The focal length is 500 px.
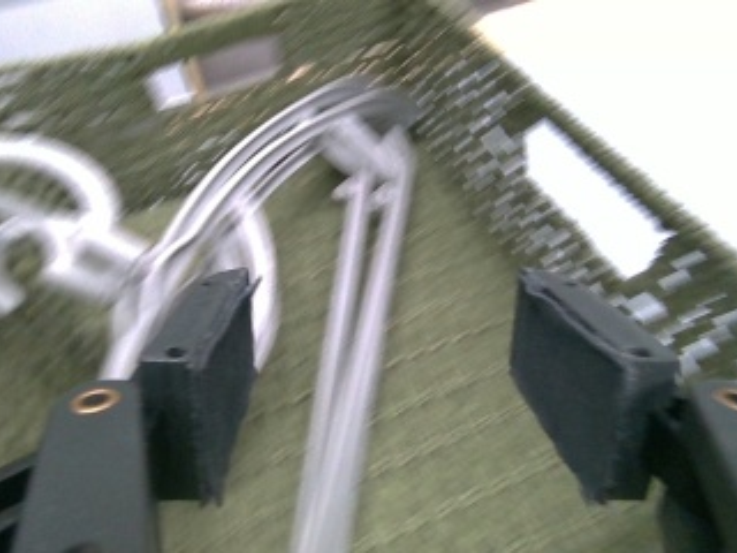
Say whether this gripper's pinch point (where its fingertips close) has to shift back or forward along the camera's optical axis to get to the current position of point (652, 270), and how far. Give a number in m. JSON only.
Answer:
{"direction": "forward", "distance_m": 0.075}

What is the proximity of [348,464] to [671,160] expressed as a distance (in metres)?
0.298

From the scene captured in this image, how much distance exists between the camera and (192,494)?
71mm

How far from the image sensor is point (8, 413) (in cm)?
18.7

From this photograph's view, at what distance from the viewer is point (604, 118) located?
0.386 m

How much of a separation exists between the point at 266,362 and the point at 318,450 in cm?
5.6

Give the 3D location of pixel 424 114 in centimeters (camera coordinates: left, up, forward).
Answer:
(-3.8, 11.0, 34.2)

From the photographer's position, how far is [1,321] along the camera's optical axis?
0.203 meters

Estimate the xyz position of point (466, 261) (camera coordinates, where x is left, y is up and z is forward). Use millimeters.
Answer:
(-57, 9, 302)

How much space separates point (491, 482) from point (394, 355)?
0.248 ft

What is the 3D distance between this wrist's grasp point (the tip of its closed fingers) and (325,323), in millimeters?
167

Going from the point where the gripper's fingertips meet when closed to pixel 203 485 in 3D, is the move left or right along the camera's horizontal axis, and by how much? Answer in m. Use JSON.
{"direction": "left", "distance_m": 0.025}

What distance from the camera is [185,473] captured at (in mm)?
71

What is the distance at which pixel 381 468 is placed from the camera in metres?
0.231

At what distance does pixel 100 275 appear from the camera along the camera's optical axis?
0.197 meters

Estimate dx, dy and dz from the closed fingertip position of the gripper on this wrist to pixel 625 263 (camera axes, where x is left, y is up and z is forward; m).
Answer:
(-0.101, 0.012, 0.093)

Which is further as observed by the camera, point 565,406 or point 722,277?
point 722,277

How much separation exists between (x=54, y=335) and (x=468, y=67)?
0.259m

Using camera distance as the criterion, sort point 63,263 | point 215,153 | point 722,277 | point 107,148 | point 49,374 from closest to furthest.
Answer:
1. point 722,277
2. point 63,263
3. point 49,374
4. point 107,148
5. point 215,153

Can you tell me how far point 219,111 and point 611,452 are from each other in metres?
0.306

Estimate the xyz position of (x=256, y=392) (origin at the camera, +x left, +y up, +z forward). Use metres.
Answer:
(0.058, -0.060, 0.254)

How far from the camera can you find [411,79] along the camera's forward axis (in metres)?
0.343

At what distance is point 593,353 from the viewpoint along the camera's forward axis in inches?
3.07

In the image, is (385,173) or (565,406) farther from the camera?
(385,173)

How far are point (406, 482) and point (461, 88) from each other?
8.18 inches

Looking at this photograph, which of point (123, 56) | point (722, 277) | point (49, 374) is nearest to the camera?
point (722, 277)

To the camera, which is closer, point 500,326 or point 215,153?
point 500,326
